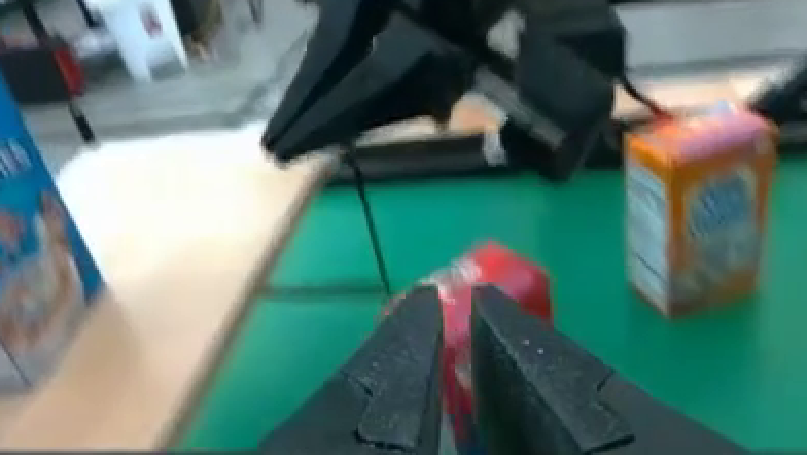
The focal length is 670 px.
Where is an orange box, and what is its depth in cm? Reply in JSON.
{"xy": [703, 157], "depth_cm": 38.5}
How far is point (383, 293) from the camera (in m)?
0.522
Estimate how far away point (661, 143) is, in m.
0.394
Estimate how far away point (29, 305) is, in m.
0.282
